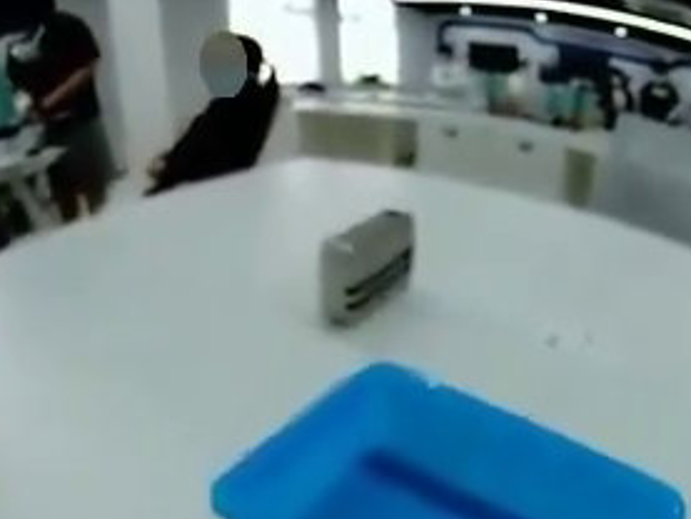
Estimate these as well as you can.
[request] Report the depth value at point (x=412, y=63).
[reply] Roughly 5.88 m.
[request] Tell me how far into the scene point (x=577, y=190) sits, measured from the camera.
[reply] Roughly 2.58 m.
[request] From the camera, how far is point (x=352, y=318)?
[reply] Roughly 0.41 m.
